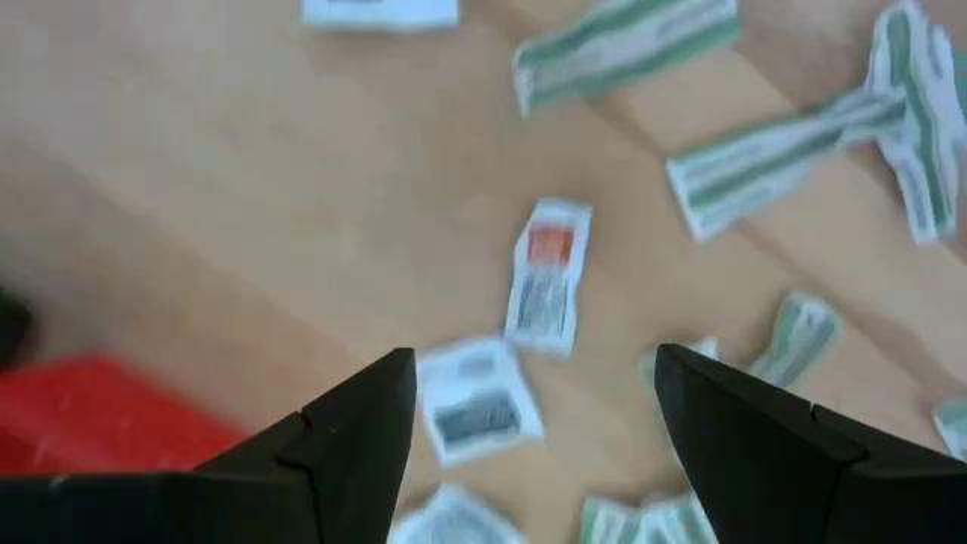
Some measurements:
hey, quick one: which side does the strip at column 636, row 37 need to scoot toward to be centred horizontally in the picture? Format: JSON
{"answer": "left"}
If the robot picked up the narrow white packet at column 552, row 242 and carried it over to the strip at column 636, row 37, would it move up or down in the image? Format: JSON
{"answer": "up"}
In which horizontal direction in the image should the gripper be moved to increase its clearance from the narrow white packet at column 552, row 242? Format: JSON
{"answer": "left"}
fingertips past the strip at column 636, row 37 after moving the gripper 2in forward? Format: JSON
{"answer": false}
